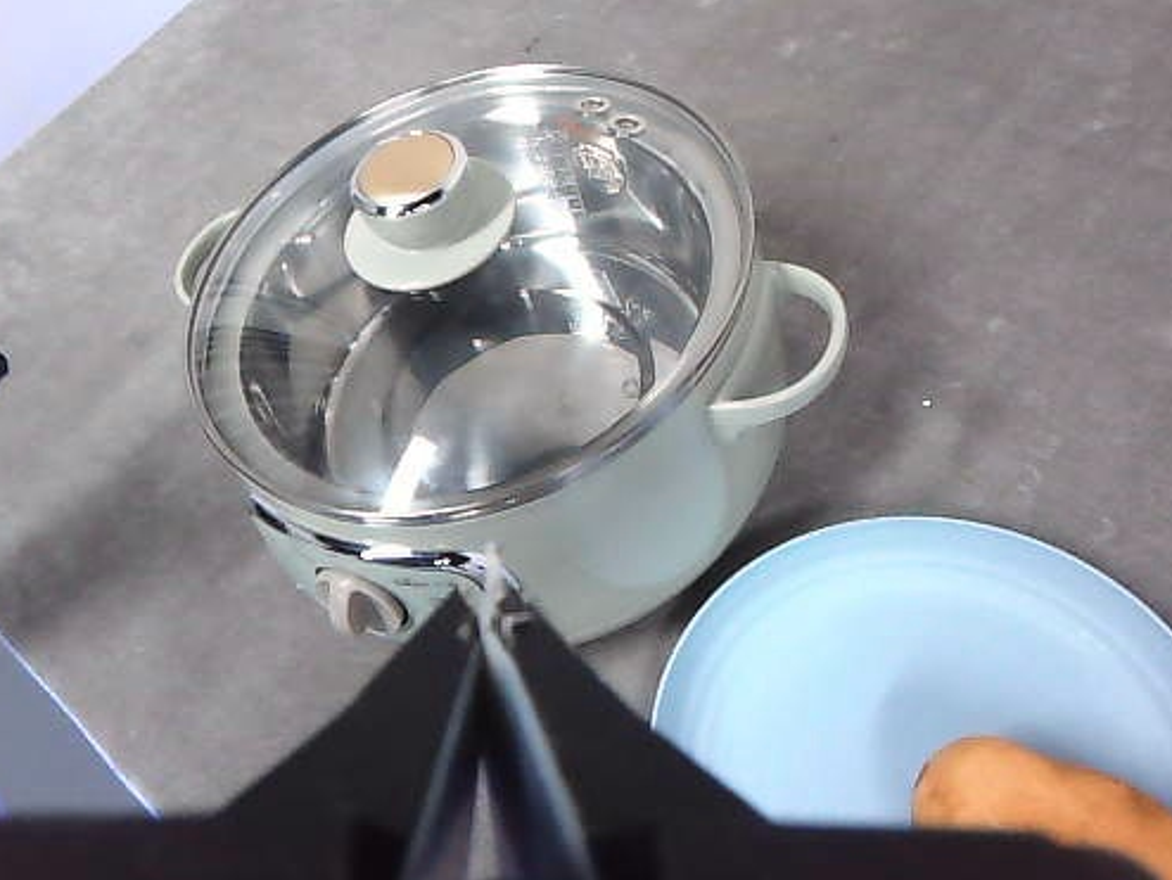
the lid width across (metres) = 0.234
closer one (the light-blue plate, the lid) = light-blue plate
